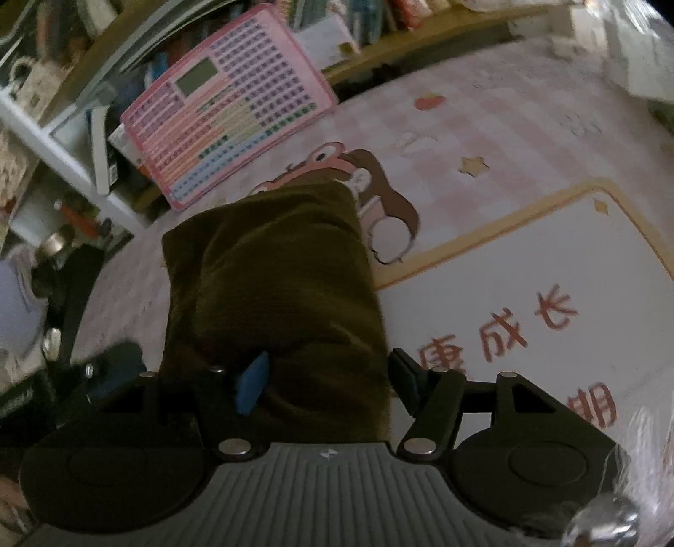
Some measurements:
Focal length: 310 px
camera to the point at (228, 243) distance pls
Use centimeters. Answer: 17.3 centimeters
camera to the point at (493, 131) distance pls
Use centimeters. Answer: 23.8 centimeters
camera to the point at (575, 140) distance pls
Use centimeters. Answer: 18.6 centimeters
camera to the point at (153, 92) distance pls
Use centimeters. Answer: 38.9 centimeters
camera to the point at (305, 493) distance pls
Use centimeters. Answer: 4.4 centimeters
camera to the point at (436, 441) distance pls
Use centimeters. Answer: 5.7 centimeters
